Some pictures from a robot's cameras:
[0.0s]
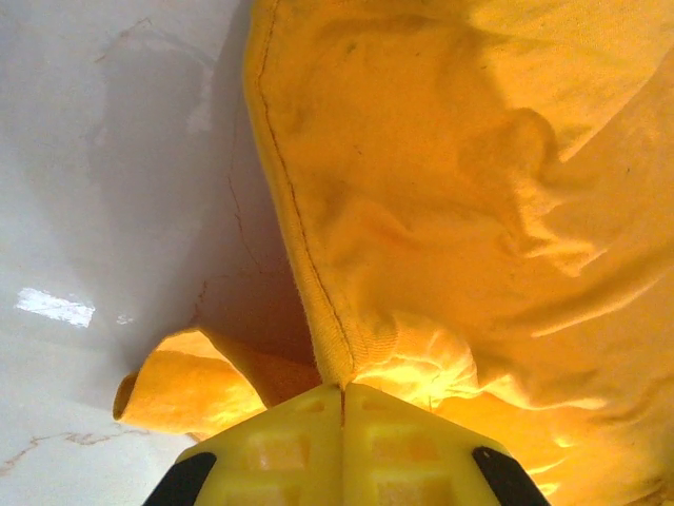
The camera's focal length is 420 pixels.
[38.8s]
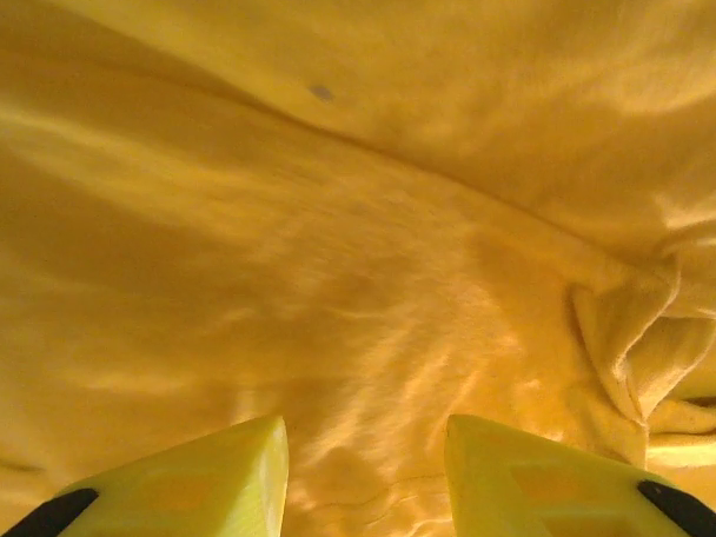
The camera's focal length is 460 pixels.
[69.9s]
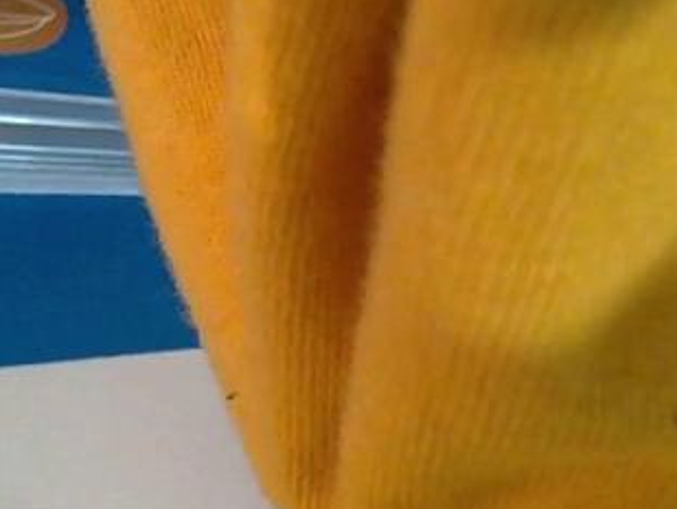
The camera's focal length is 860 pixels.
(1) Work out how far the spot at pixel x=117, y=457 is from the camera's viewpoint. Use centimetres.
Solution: around 46.7 cm
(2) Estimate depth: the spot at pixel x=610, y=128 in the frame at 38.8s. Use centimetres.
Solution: around 9.9 cm
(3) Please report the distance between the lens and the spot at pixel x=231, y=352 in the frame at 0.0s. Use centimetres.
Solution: around 18.3 cm
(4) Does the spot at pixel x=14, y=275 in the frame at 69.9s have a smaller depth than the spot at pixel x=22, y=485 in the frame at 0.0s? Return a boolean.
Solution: false
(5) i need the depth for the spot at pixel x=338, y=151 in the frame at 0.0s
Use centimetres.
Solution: around 18.6 cm
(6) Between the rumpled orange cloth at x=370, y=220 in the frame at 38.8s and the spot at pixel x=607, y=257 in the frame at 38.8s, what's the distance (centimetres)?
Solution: around 6.2 cm
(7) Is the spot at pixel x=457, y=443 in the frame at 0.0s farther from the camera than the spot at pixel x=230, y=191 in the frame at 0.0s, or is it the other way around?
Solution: the spot at pixel x=230, y=191 in the frame at 0.0s
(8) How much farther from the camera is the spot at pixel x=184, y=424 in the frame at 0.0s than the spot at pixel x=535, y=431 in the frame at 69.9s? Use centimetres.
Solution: 13.0 cm
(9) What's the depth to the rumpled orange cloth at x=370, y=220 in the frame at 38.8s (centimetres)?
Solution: around 10.8 cm
